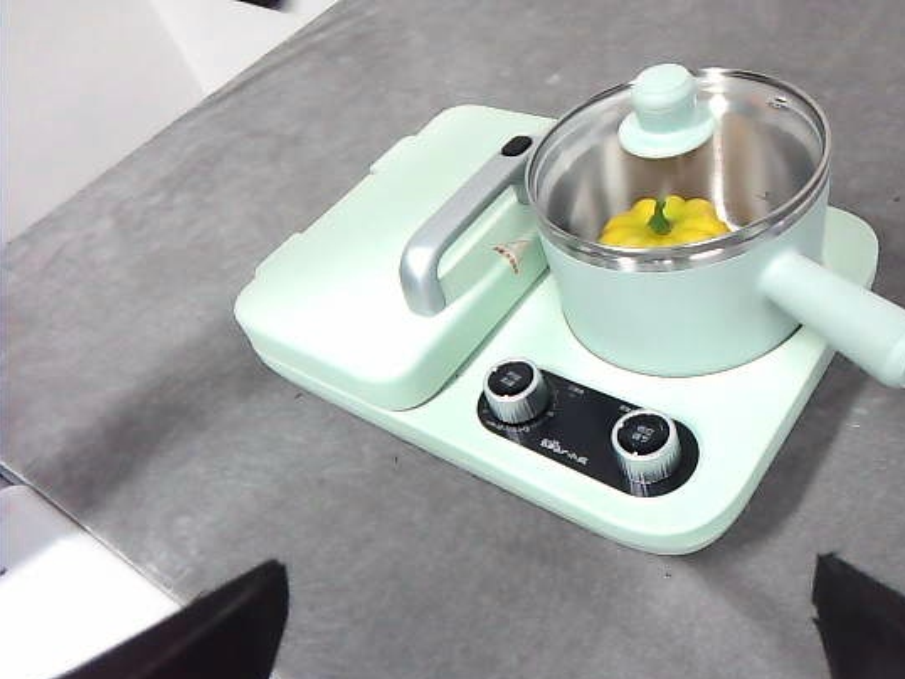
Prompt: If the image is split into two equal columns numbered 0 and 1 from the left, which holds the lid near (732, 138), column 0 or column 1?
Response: Column 1

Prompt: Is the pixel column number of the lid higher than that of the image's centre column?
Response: Yes

